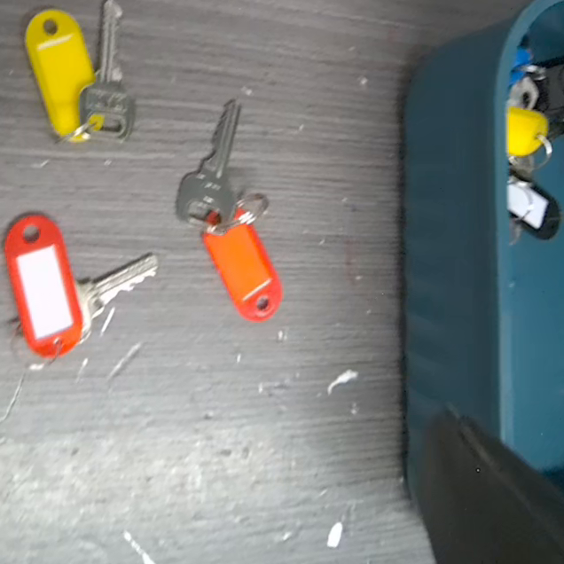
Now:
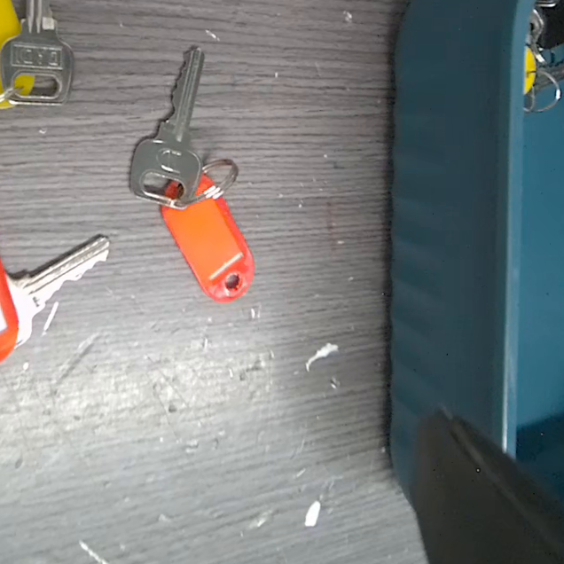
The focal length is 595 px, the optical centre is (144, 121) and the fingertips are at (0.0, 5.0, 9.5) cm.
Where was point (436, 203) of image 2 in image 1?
[440, 240]
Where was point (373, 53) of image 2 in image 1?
[385, 113]
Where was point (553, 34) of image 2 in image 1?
[548, 103]
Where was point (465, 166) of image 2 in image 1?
[462, 206]
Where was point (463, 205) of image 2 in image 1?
[462, 240]
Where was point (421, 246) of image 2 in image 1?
[429, 279]
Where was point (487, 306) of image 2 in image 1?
[484, 327]
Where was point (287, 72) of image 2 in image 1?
[311, 125]
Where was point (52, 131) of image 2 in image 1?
[115, 163]
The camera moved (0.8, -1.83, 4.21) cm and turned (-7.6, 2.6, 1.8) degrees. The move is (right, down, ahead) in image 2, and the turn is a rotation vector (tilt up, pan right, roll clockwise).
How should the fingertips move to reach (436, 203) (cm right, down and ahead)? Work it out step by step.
Same point in image 1: (440, 240)
Lens distortion: small
Without the rotation = (440, 240) rotated by (7.6, -2.6, -1.8) degrees = (405, 149)
Disparity in y = 149 - 203 = -54 px
Pixels from centre = 149 - 121 = 28 px
Depth = (focal length * move down - pixels from centre * move ahead) / disparity = (595 * (-1.83) - 28 * 4.21) / (-54) = (-1088.85 - 117.88) / (-54) = -1206.73 / (-54) = 22.3 cm
Right of the camera ≈ 11.0 cm
Down from the camera ≈ 2.9 cm
Offset = (right, down, depth) - fingertips = (11.0, 2.9, 22.3) - (0.0, 5.0, 9.5) = (11.0, -2.1, 12.8) cm
Between the fingers? no
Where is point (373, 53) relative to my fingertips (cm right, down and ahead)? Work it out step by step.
Same point in image 1: (385, 113)
Lens distortion: small, but non-square pixels can throw off triangulation
Estimated depth ≈ 24.2 cm
Right of the camera ≈ 9.3 cm
Down from the camera ≈ -2.6 cm
Offset = (right, down, depth) - fingertips = (9.3, -2.6, 24.2) - (0.0, 5.0, 9.5) = (9.3, -7.6, 14.7) cm
Between the fingers? no
